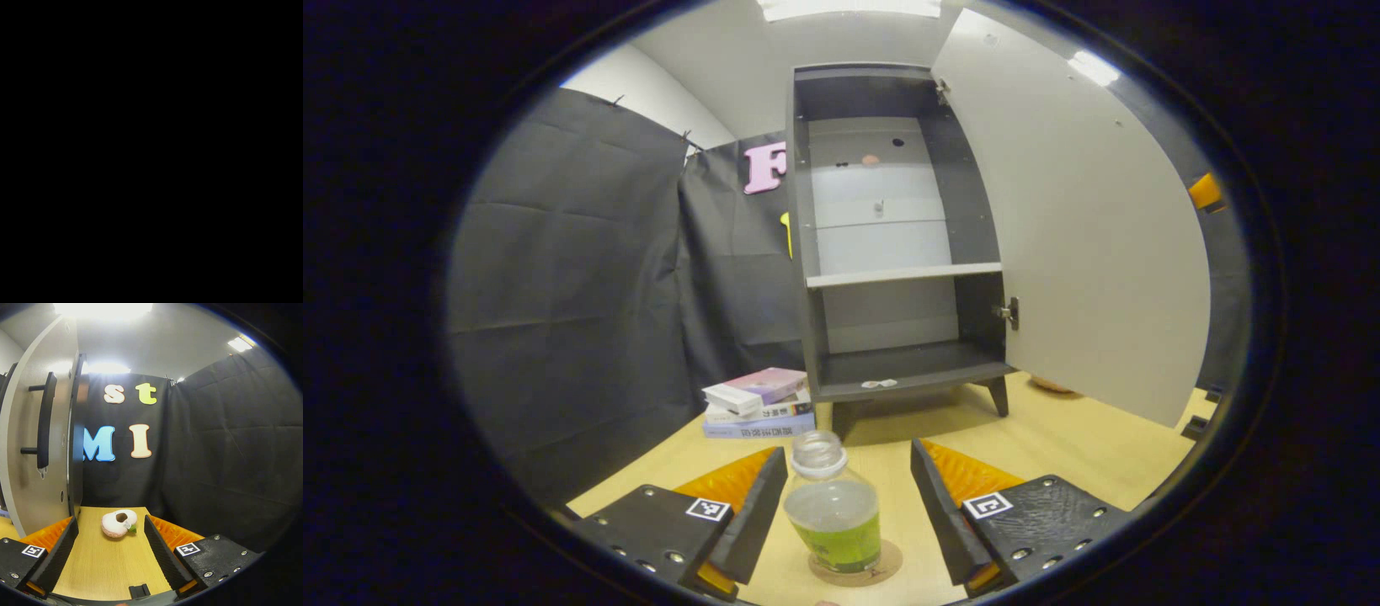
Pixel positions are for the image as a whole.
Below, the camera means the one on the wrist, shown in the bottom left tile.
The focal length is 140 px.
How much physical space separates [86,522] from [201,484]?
719mm

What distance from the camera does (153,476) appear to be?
104.2 centimetres

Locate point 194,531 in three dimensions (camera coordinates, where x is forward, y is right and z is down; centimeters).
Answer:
(71.7, 32.6, 54.4)

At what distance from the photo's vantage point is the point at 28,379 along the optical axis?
0.278ft

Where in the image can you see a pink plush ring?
(117, 522)

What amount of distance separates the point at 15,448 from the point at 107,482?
2.943ft

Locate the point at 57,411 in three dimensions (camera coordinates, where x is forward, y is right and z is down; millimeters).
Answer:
(245, -213, -122)

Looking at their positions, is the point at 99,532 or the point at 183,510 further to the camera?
the point at 183,510

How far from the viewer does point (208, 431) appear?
32.21 inches

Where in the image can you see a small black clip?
[140, 590]

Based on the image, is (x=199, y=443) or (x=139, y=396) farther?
(x=139, y=396)

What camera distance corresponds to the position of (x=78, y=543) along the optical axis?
39.9 cm

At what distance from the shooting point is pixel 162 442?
3.582 ft

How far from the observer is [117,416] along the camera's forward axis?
998 mm

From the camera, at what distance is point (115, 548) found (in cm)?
43.2

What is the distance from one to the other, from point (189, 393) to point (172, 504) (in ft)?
3.205

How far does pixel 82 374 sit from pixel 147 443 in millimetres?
745

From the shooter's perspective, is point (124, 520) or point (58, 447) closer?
point (58, 447)

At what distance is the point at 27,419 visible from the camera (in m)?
0.110
